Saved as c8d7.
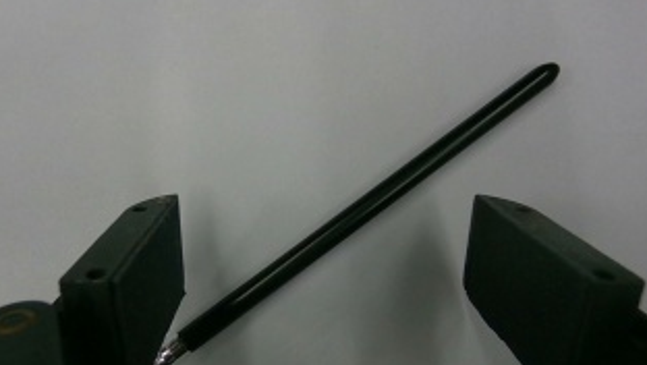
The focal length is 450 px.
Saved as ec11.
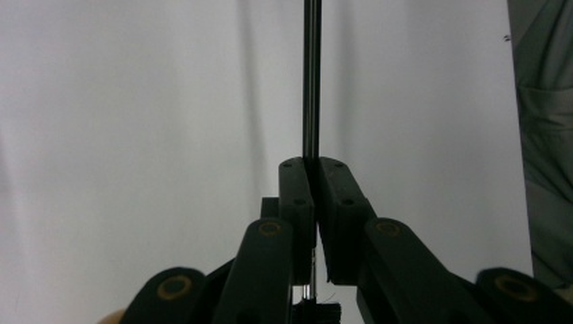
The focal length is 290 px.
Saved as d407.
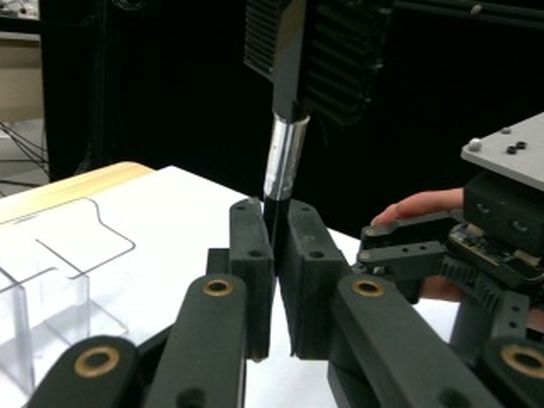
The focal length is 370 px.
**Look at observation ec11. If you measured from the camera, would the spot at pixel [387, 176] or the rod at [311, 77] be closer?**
the rod at [311, 77]

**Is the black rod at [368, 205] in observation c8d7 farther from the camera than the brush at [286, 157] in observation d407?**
yep

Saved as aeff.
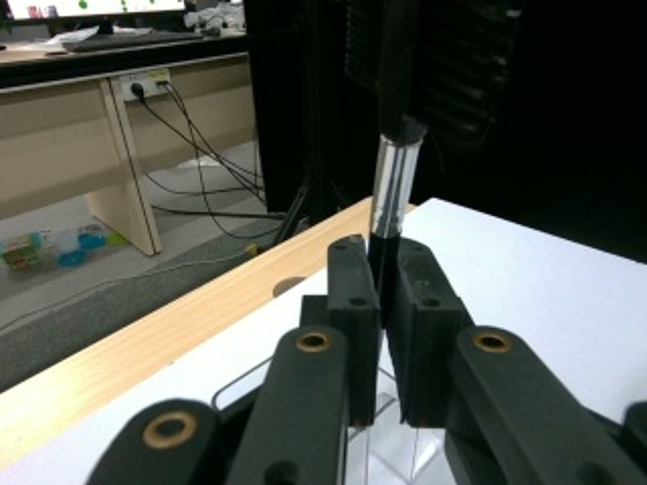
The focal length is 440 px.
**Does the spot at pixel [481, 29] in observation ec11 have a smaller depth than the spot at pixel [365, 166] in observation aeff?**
yep

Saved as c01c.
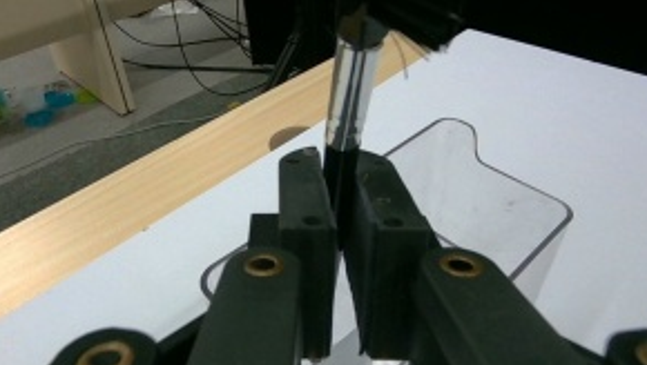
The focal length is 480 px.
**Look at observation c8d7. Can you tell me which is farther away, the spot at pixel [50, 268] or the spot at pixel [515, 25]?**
the spot at pixel [515, 25]

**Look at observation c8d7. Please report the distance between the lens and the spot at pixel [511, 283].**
0.083 meters

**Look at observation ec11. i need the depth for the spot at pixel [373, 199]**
0.154 meters

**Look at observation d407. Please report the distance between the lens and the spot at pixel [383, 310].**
0.066 meters

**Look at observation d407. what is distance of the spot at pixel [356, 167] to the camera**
1.153 meters

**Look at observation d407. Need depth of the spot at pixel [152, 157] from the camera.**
1.400 meters

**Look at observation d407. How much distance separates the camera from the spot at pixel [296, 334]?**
0.084 meters

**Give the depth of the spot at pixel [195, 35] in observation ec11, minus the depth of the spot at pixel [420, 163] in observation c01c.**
-0.056 meters

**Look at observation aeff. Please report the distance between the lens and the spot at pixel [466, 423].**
0.071 meters

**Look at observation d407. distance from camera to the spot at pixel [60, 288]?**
0.208 meters

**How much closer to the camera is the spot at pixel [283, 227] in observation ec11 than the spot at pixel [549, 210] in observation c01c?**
0.124 meters

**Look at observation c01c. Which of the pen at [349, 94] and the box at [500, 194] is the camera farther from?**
the box

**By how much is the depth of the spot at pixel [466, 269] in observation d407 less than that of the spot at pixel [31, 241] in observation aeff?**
1.457 meters

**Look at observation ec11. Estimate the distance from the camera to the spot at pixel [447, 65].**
0.151 meters

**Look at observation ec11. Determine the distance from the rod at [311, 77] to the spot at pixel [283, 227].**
0.050 meters

